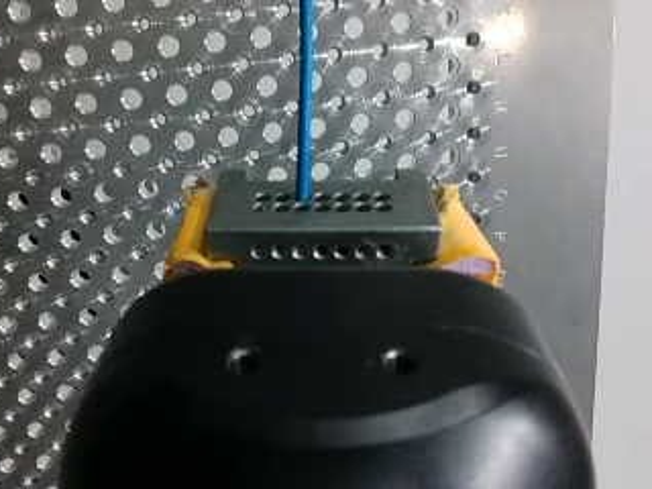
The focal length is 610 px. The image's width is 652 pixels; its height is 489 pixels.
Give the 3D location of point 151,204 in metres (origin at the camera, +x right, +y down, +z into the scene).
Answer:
(-0.082, -0.019, 0.283)

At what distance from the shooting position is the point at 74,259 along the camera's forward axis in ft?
0.948

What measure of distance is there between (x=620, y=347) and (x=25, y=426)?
0.317 meters

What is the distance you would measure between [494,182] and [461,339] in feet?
0.759

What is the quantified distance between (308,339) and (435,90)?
0.742ft

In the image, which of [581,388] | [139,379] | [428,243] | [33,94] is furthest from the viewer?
[581,388]

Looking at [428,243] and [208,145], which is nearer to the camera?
[428,243]

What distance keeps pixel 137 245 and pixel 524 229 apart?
0.610 ft

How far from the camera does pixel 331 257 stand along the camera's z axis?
0.116m

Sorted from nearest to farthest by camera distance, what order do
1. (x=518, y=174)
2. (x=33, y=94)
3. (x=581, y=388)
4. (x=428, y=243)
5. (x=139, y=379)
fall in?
(x=139, y=379) < (x=428, y=243) < (x=33, y=94) < (x=518, y=174) < (x=581, y=388)

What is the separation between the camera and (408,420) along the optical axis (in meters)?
0.063

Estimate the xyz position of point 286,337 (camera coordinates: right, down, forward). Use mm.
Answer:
(-5, 11, 71)

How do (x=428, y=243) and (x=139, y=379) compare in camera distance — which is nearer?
(x=139, y=379)

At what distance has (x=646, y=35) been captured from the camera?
0.284m

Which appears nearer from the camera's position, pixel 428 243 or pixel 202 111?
pixel 428 243

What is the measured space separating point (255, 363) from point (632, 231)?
11.50 inches

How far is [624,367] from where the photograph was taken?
337 mm

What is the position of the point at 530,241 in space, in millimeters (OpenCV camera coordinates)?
(99, -1, 300)

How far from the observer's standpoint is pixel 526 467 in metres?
0.066

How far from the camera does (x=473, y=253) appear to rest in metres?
0.112

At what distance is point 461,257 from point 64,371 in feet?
0.845

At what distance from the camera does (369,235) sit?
0.113m

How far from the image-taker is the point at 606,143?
288 mm
